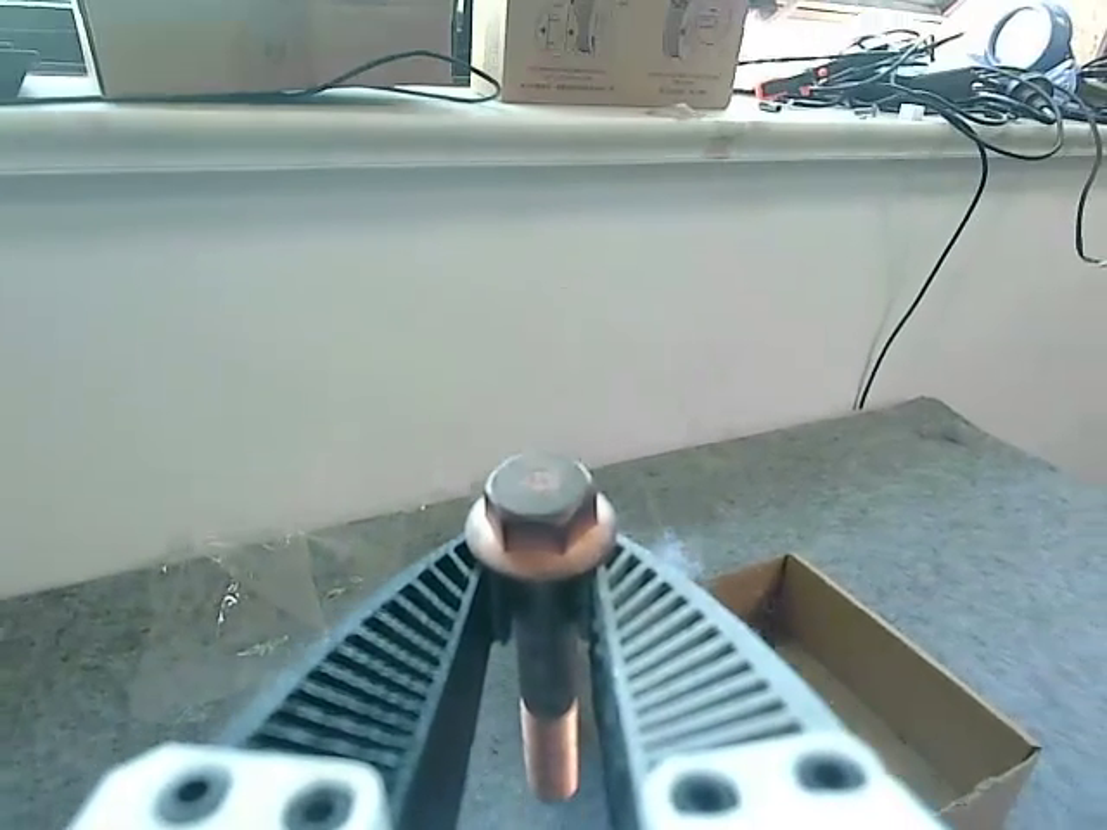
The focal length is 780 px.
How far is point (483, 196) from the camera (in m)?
0.487
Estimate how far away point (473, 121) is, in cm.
44.4
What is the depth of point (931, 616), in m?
0.477
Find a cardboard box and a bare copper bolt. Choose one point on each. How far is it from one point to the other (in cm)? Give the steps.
Cardboard box: at (620, 52), depth ≈ 50.8 cm
Bare copper bolt: at (540, 526), depth ≈ 10.2 cm
Difference across the image ≈ 25.4 cm
Depth difference = 50.8 − 10.2 = 40.6 cm
Distance = √(difference across the image² + depth difference²) = √(25.4² + 40.6²) = 47.9 cm
